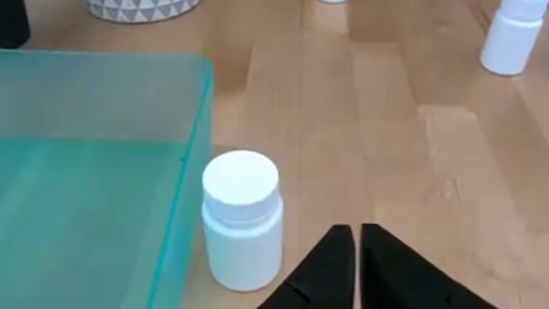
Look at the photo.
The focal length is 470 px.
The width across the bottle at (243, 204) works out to 38 mm.
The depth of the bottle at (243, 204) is 216 mm.
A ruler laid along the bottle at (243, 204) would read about 76 mm.
